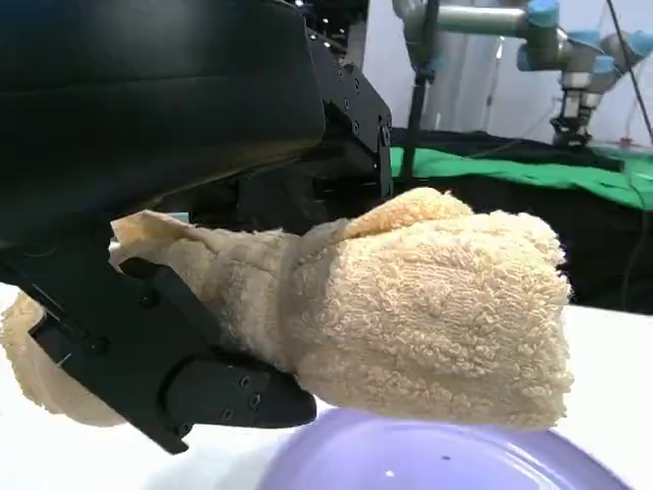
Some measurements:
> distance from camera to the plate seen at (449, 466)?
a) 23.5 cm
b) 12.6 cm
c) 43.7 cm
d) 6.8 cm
a
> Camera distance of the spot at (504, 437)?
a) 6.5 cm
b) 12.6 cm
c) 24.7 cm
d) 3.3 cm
c
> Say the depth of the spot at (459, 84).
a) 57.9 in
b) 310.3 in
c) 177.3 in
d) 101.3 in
a
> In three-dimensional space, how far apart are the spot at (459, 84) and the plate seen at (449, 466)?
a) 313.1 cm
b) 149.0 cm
b
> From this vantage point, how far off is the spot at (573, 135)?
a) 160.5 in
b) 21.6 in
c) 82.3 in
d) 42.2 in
d
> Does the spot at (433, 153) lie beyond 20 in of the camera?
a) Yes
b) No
a
